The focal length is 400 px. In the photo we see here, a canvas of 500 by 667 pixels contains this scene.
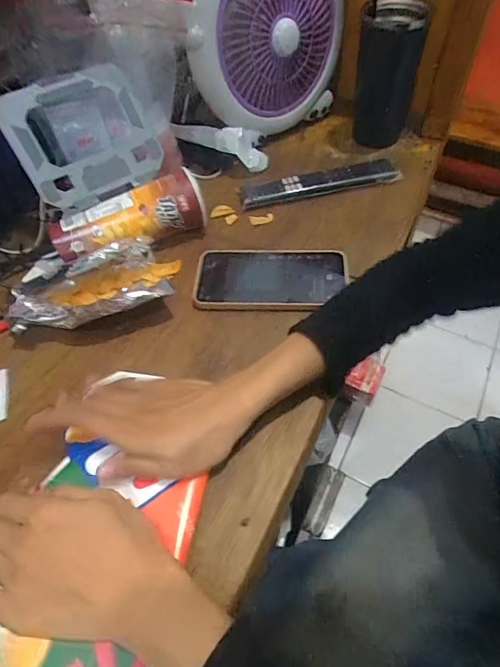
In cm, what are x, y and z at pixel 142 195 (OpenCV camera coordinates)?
(-11.8, -15.2, 44.3)

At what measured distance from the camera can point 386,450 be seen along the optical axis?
3.685 ft

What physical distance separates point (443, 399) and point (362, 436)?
0.890 ft

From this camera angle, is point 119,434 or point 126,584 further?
point 119,434

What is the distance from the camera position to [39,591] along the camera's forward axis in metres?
0.249

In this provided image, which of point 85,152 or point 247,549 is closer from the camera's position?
point 247,549

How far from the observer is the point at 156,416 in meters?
0.313

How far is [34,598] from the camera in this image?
248 mm

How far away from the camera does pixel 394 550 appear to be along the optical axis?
38.7 cm

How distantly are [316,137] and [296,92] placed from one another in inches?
3.35

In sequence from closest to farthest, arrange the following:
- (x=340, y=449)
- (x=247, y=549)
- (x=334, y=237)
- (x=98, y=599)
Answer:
(x=98, y=599) → (x=247, y=549) → (x=334, y=237) → (x=340, y=449)

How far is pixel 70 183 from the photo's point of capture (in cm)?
44.6

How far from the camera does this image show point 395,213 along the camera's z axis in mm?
492

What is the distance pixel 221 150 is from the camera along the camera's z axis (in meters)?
0.535

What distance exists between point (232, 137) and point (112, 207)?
0.196 m

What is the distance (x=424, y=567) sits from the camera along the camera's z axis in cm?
36.6

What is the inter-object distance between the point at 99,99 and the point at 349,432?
96.6cm

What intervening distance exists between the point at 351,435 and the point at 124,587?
37.40 inches

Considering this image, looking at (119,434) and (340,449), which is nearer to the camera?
(119,434)

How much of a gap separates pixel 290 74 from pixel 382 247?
29.9cm

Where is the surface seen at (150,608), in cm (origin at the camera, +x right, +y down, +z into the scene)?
(-5.8, 16.1, 24.3)

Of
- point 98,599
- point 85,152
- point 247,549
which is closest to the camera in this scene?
point 98,599

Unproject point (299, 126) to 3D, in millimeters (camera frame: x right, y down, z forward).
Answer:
(78, -320, 609)
